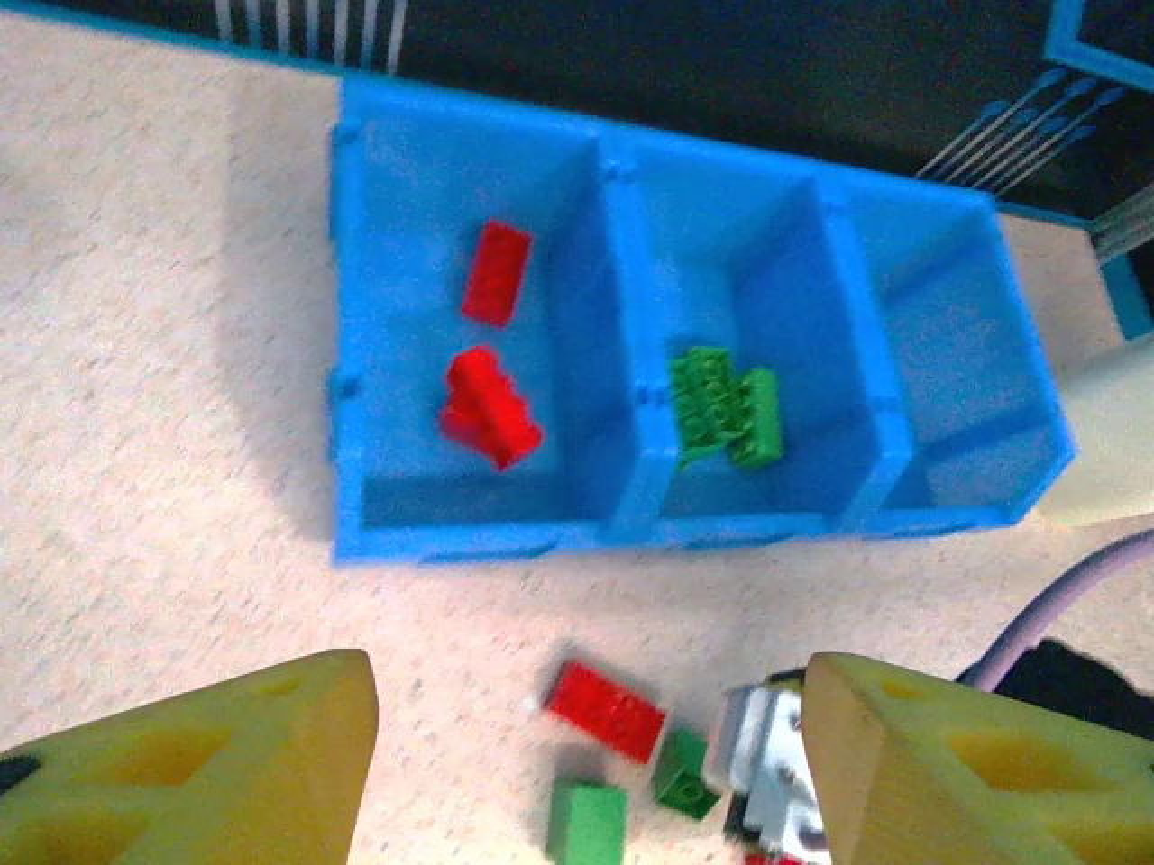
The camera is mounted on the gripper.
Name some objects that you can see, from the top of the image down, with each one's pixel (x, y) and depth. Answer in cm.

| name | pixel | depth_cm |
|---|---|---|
| red block | [500, 264] | 45.4 |
| blue plastic bin | [889, 314] | 58.7 |
| white cylindrical object | [1108, 404] | 51.0 |
| green block | [709, 409] | 46.0 |
| red block | [484, 411] | 38.0 |
| green block | [760, 444] | 46.5 |
| red block | [597, 705] | 39.0 |
| green block | [586, 819] | 35.7 |

